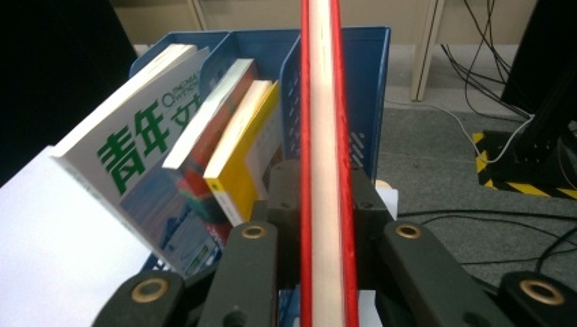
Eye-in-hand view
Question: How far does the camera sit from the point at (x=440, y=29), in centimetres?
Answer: 131.7

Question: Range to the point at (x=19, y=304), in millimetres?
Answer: 442

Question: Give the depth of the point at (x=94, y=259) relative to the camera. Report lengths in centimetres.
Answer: 47.3

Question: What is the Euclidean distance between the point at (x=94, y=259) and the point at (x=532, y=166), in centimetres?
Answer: 149.4

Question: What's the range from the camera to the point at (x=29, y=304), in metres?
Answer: 0.440

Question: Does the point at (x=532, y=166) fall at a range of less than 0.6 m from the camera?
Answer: nope

